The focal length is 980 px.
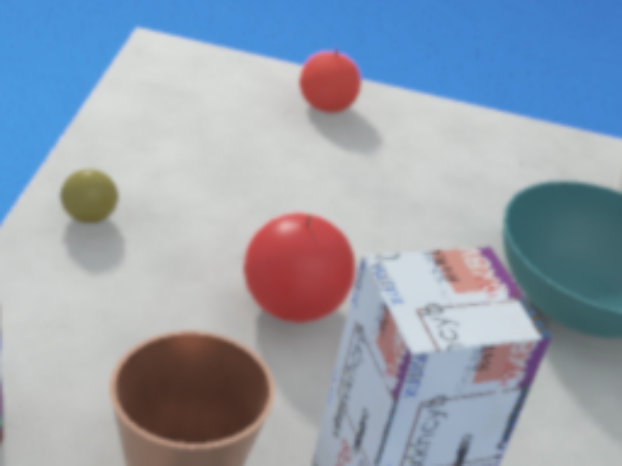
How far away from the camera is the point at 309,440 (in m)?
0.649

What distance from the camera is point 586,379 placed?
0.734 meters

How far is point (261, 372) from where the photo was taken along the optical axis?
0.589 meters

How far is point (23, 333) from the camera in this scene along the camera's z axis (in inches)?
27.17

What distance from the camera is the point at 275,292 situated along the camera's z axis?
696 millimetres

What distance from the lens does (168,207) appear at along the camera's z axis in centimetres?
82.6

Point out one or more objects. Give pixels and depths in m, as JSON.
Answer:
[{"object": "cup", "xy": [188, 408], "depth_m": 0.627}, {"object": "box", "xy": [419, 413], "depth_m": 0.474}]
